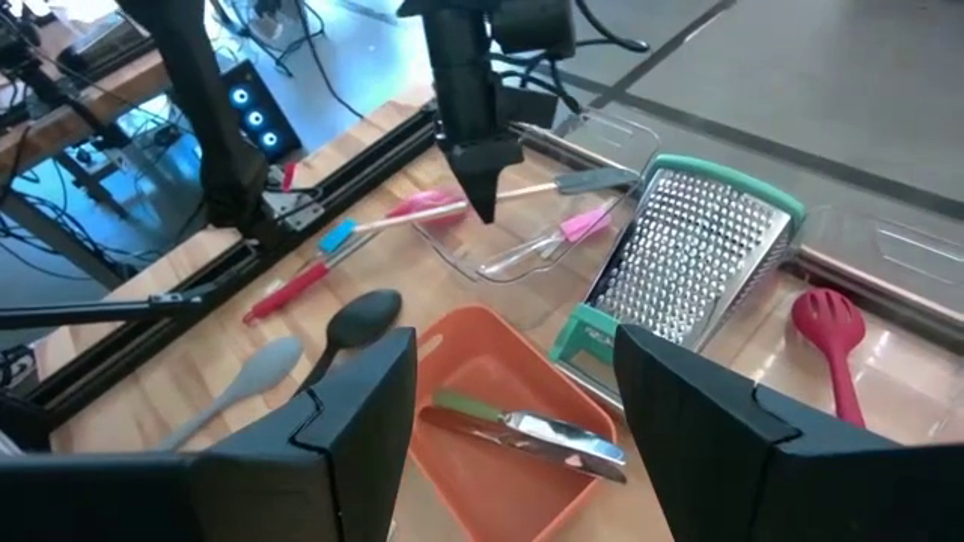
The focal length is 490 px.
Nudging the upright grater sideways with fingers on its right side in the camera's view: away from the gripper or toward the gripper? Toward the gripper.
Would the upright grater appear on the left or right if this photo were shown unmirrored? Right.
